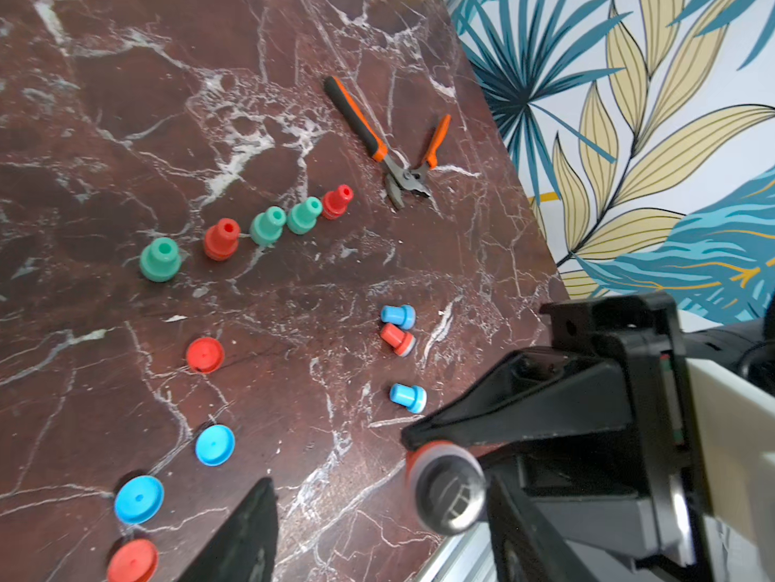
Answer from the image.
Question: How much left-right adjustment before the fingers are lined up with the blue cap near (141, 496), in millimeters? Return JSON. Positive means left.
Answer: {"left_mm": 163}

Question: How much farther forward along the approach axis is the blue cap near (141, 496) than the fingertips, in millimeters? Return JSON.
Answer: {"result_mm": 93}

